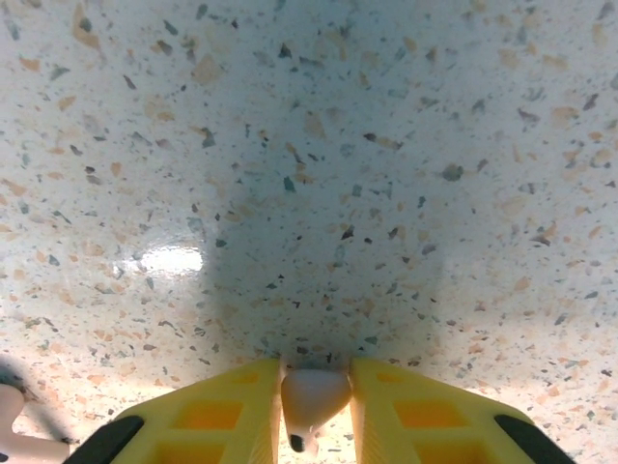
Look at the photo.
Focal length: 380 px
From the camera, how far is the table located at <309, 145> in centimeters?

6.9 centimetres

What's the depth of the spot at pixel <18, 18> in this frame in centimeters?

6.1 centimetres

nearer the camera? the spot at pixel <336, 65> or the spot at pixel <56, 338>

the spot at pixel <336, 65>

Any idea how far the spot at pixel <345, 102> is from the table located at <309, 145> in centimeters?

1.0 centimetres

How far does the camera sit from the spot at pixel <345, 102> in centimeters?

6.6 centimetres

